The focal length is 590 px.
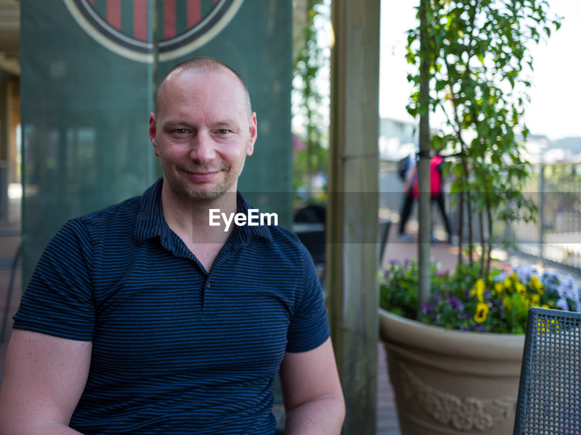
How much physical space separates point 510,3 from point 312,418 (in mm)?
1571

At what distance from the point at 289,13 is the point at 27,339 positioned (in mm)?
2114

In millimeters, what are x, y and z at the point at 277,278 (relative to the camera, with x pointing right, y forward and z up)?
(-30, 1348, -140)

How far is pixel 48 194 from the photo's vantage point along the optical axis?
2.58 m

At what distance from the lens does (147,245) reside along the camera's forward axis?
49.6 inches

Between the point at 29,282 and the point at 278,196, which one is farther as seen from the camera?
the point at 278,196

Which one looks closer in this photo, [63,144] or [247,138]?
[247,138]

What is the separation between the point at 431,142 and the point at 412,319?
0.69 m

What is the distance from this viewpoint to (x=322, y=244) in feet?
11.7

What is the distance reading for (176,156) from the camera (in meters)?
1.27

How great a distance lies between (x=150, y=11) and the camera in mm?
2578

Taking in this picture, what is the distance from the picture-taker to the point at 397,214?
505 inches

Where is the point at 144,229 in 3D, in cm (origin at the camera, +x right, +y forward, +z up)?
(-32, 127, -3)

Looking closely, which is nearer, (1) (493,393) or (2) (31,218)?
(1) (493,393)

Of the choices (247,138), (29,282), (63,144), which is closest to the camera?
(29,282)

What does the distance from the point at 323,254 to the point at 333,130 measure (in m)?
1.55

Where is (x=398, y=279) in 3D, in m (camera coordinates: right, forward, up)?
(0.47, 2.51, -0.27)

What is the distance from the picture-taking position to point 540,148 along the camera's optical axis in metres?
9.55

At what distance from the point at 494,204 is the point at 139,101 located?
1.58 m

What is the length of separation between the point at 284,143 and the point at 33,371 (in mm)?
1906

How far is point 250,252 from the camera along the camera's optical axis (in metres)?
1.36

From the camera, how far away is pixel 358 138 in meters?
2.11

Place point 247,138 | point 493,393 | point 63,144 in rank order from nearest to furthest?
point 247,138, point 493,393, point 63,144
